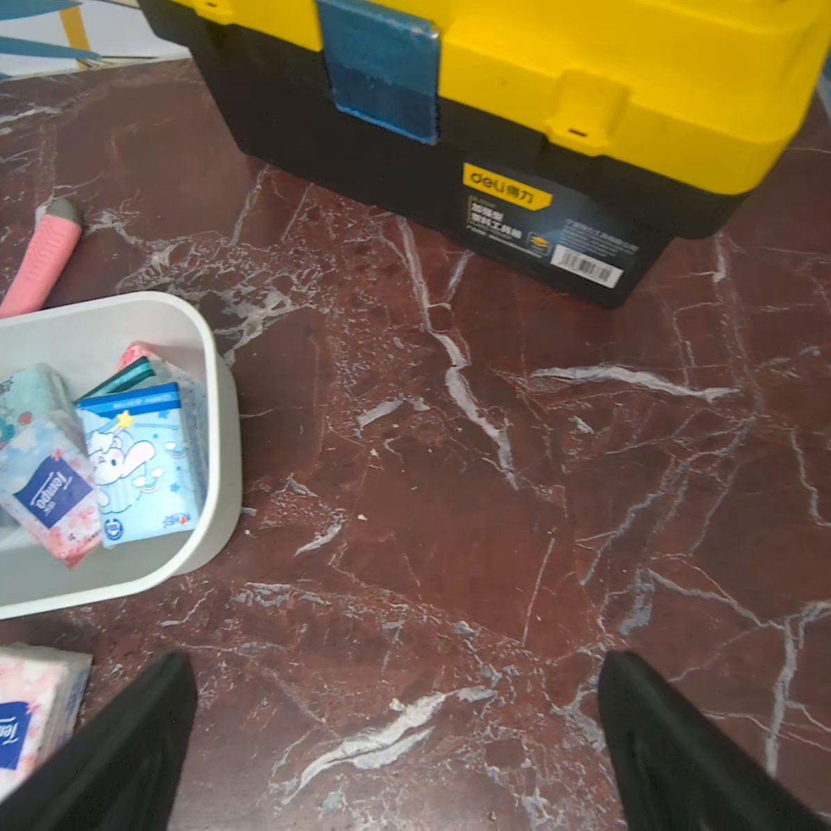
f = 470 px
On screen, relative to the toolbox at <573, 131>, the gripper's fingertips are lower.
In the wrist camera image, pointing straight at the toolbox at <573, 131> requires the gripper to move up.
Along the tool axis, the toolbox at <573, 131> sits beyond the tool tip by 17.6 cm.
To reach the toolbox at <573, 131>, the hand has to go right.
